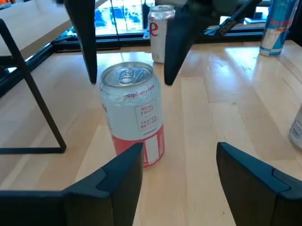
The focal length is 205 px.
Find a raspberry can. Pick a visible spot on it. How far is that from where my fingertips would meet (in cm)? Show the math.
Where the fingertips would meet: pixel (179, 150), depth ≈ 11.0 cm
Raspberry can: pixel (132, 113), depth ≈ 19.9 cm
Forward = object depth - fingertip depth = 19.9 - 11.0 = 8.9 cm
Right of the fingertips ≈ -3.7 cm
Down from the fingertips ≈ -2.1 cm
Straight-line distance = √(forward² + right² + down²) = √(8.9² + (-3.7)² + (-2.1)²) = 9.9 cm
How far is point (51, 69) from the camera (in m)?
0.52
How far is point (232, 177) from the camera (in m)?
0.09
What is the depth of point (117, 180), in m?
0.07
